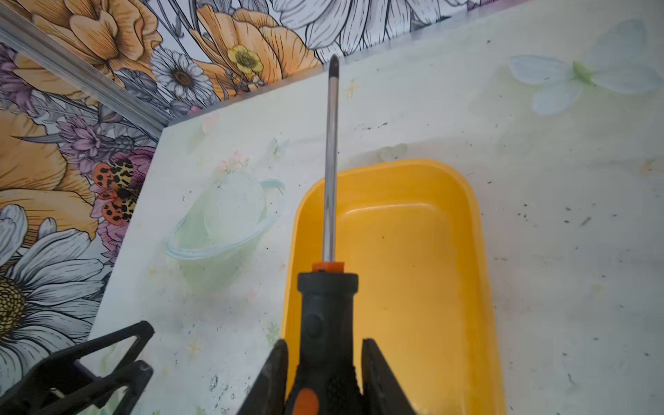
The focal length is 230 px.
Q: What is the depth value of the surface at (402,221) (centimeters)?
A: 25.9
Q: Which is nearer to us in this shot, the surface at (372,317) or the surface at (475,381)?
A: surface at (475,381)
Q: Along the viewing direction, how far away is the surface at (126,204) (centimeters)?
A: 60.8
